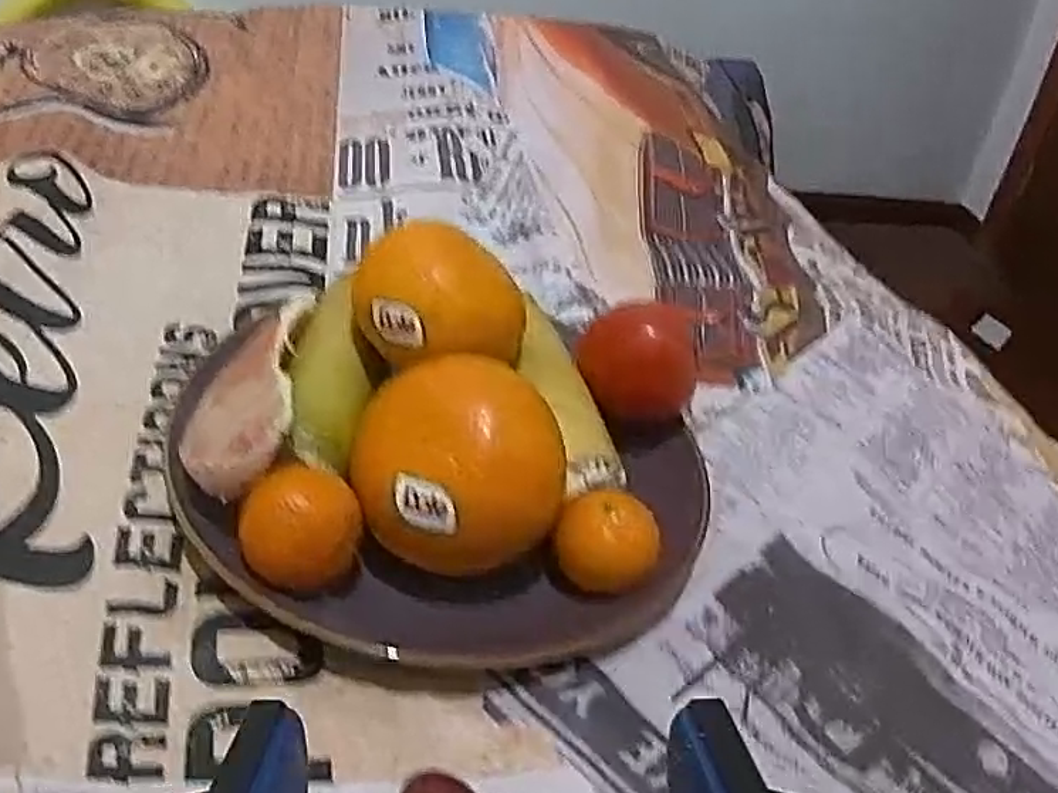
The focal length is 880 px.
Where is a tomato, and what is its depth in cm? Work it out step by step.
Pixel: (635, 354)
Edges: (575, 363), (696, 363)
Span in the image = 696 − 575 = 121 px
Real span ≈ 4.5 cm
Depth = focal length × real span ÷ span in the image = 880 × 4.5 ÷ 121 = 32.7 cm
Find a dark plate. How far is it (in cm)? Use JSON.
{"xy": [391, 611], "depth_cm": 26.7}
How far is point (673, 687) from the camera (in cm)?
27.1
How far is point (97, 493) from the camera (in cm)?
28.4
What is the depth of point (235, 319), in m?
0.37
